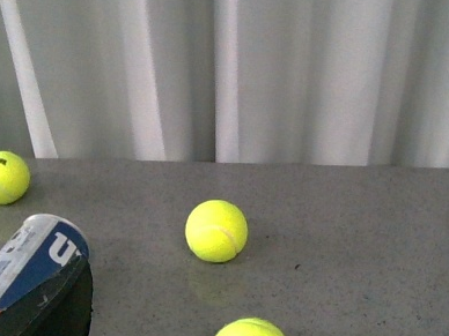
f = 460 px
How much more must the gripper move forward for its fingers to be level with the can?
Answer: Along the tool axis, the can sits beyond the tool tip by 24.9 centimeters.
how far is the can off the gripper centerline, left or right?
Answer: Seen from the wrist camera, the can is offset from the fingertips by 18.2 centimeters to the left.
